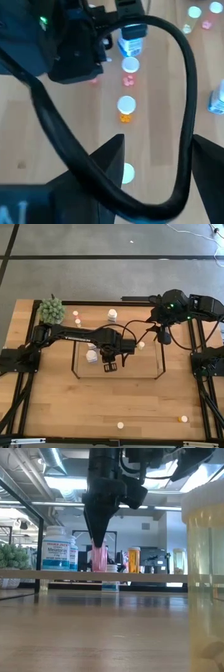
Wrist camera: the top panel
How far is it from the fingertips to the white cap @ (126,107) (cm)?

About 19.2 cm straight-line.

